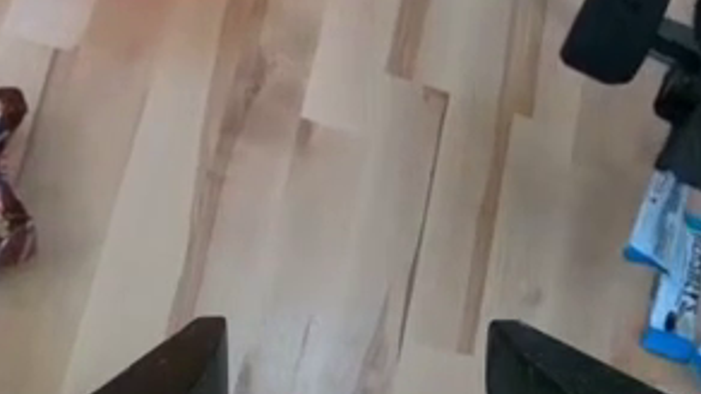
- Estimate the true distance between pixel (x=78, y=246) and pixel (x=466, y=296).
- 223 millimetres
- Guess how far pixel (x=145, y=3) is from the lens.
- 447 millimetres
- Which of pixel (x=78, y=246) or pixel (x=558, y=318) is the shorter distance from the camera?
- pixel (x=78, y=246)
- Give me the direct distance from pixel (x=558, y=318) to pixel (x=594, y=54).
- 161 millimetres
